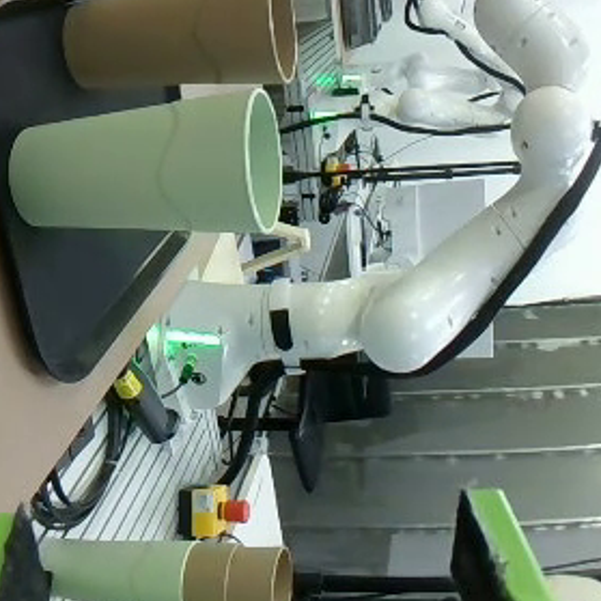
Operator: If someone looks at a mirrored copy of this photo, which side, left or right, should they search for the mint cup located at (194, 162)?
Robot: Right.
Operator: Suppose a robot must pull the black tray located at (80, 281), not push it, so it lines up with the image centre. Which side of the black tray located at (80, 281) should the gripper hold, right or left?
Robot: Right.
